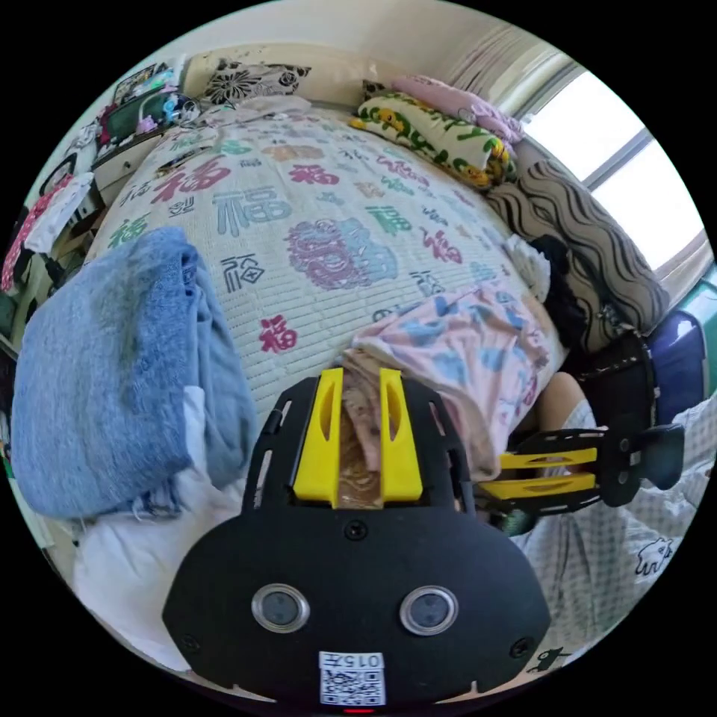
Is the surface at column 305, row 214 set back farther from the camera than the surface at column 205, row 317? Return JSON.
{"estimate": true}

how far away is the surface at column 373, row 201 from the camera in this shot
I need it in millimeters. Return JSON.
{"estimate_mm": 363}

am i right that the surface at column 491, row 226 is further from camera than the surface at column 244, row 222
Return JSON.
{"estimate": true}

The surface at column 243, row 259 is how far from the camera (millimeters)? Return JSON.
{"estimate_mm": 233}

I need the actual distance from the surface at column 243, row 259 to the surface at column 252, row 361, not the on-screen one. I need it in millimeters. Return JSON.
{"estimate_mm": 146}

Can you tell how far the surface at column 252, row 361 is from the camera (millimeters)? Return JSON.
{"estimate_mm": 209}

What is the distance between the surface at column 244, row 222 and the surface at column 305, row 214, measured point to point (millimeters)? Return JSON.
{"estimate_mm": 102}

Please estimate how far the surface at column 491, row 226 lies from the surface at column 373, row 201. I need it in millimeters. Return JSON.
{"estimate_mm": 547}

